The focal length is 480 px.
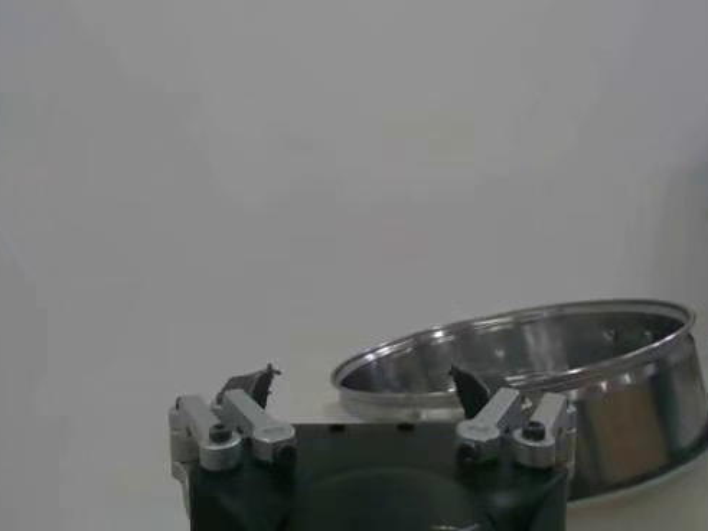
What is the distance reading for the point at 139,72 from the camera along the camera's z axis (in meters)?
0.631

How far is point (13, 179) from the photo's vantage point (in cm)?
59.4

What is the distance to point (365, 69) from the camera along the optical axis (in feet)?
2.375

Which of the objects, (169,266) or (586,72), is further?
(586,72)

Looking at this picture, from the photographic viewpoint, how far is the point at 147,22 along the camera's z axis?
632mm

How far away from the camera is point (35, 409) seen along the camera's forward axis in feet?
1.986

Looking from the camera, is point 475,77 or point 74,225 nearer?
point 74,225

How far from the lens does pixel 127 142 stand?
63.0 cm

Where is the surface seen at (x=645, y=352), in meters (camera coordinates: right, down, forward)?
(0.170, 0.051, 0.281)

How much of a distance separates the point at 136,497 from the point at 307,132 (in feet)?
1.857

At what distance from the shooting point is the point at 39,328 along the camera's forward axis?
606mm

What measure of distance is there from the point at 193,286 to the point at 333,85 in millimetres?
359

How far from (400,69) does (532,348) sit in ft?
1.545

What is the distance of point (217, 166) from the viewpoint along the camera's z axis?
66.3cm

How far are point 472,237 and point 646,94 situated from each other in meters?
0.459

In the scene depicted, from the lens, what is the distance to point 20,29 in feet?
1.938

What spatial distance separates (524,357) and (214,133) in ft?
1.627

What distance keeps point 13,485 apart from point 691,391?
0.752 metres

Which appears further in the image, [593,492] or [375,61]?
[375,61]

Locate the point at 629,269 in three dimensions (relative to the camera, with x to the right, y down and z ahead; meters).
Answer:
(0.493, 0.006, 0.862)

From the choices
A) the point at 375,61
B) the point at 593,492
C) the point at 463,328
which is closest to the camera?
the point at 593,492

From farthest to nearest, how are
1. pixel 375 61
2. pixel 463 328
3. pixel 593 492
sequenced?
pixel 375 61 > pixel 463 328 > pixel 593 492

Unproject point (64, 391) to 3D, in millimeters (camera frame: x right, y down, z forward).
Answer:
(-387, 168, 614)
